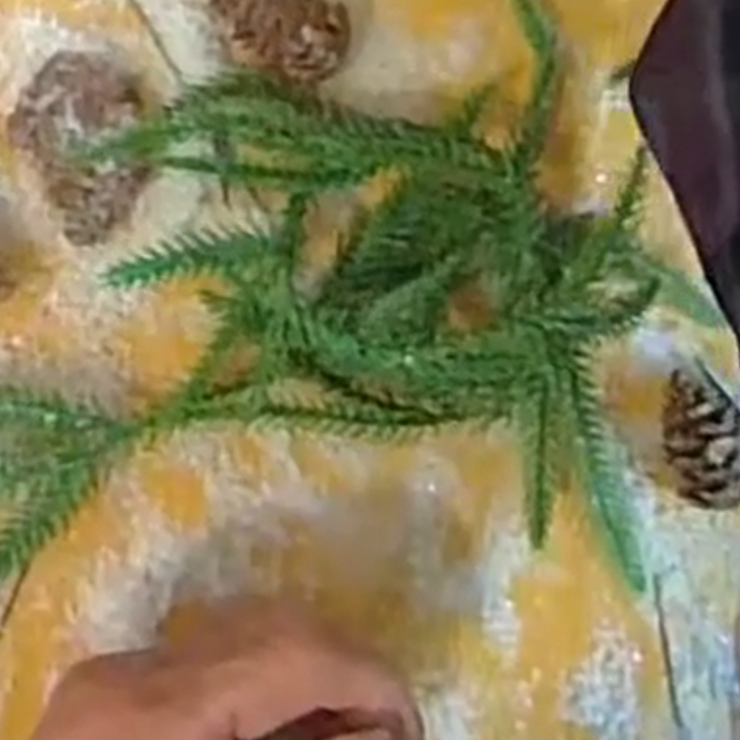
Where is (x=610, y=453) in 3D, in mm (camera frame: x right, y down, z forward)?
(63, 22, 366)

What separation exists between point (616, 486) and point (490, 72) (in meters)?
0.114

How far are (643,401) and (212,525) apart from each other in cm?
11.9

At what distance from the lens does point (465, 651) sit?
1.192 ft

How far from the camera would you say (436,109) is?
347 mm

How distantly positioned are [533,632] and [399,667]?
0.037m

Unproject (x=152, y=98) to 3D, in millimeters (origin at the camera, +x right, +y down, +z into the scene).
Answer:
(-54, -67, 330)

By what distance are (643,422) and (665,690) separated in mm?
73

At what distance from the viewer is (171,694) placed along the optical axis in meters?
0.279

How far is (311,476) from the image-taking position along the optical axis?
350mm

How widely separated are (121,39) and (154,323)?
71 millimetres

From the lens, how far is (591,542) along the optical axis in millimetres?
368

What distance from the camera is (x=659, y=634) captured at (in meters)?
0.376

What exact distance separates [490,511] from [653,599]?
0.172ft

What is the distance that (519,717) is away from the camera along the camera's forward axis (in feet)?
1.209

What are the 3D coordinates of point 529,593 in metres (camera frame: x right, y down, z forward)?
(0.042, 0.058, 0.366)

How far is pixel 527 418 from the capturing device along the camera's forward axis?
0.336m

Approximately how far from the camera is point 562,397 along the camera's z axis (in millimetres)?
341
